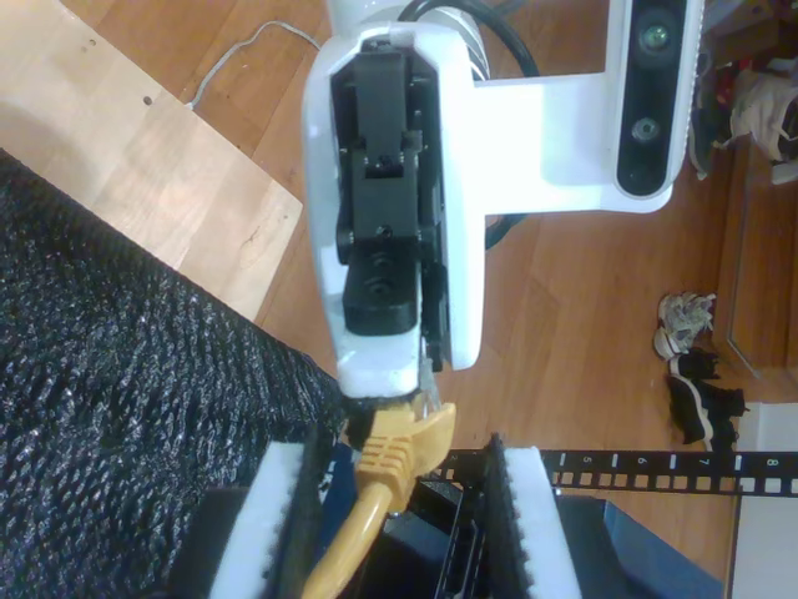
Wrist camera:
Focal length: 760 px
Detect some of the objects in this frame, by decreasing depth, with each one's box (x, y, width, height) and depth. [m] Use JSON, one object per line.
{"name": "black shoe", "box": [668, 348, 51, 31], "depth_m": 3.495}
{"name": "black shoe", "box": [666, 374, 48, 76], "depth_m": 3.408}
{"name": "white sneaker", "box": [653, 293, 63, 68], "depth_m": 3.402}
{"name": "black bubble wrap", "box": [0, 150, 342, 448], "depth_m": 0.532}
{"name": "black ruler strip", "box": [541, 450, 257, 47], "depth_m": 0.506}

